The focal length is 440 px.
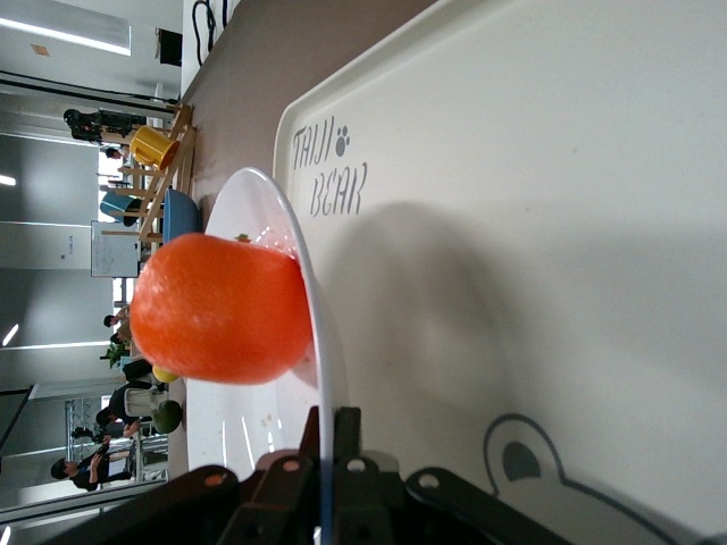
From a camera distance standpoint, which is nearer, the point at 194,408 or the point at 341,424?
the point at 341,424

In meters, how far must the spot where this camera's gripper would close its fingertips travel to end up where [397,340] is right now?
0.07

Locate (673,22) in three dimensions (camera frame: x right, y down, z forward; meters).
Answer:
(0.077, -0.063, 0.109)

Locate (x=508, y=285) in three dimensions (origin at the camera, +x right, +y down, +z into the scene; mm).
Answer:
(50, 4, 155)

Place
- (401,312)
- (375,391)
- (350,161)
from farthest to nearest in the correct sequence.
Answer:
(350,161), (375,391), (401,312)

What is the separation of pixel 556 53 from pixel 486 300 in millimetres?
85

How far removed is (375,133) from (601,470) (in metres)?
0.19

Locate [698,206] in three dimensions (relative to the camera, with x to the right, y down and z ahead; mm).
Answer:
(78, -16, 102)

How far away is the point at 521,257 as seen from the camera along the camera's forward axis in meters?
0.15

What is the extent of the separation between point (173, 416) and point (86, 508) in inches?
23.76

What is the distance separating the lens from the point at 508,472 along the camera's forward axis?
0.15m

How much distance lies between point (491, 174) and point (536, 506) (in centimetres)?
11.5

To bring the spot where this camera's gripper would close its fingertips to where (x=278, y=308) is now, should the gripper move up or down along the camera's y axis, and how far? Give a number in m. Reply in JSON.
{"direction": "up", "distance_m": 0.045}

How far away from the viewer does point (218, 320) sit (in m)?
0.18

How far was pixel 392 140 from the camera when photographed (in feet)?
0.74

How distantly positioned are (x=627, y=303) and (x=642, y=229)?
0.065 ft

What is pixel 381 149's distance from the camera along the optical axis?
0.24 meters

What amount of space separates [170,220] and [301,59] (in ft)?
1.71

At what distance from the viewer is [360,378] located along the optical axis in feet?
0.82

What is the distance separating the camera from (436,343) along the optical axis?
19.0cm

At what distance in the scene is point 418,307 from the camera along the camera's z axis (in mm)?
203

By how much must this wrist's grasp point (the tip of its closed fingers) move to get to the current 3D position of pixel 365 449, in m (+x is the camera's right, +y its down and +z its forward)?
(0.010, 0.038, 0.081)

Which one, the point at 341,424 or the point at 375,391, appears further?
the point at 375,391

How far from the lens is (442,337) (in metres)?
0.19

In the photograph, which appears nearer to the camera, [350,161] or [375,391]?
[375,391]

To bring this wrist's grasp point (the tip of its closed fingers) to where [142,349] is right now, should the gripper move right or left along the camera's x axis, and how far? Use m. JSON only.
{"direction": "left", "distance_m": 0.086}

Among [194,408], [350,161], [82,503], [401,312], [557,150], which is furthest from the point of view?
[82,503]
